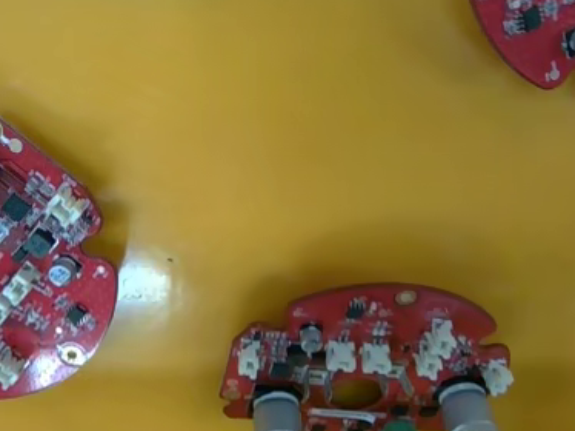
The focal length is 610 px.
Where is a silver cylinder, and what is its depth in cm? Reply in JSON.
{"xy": [277, 422], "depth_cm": 19.0}
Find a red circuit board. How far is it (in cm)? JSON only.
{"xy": [49, 334], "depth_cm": 17.4}
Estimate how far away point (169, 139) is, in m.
0.161
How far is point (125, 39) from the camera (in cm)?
14.7
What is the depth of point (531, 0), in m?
0.137
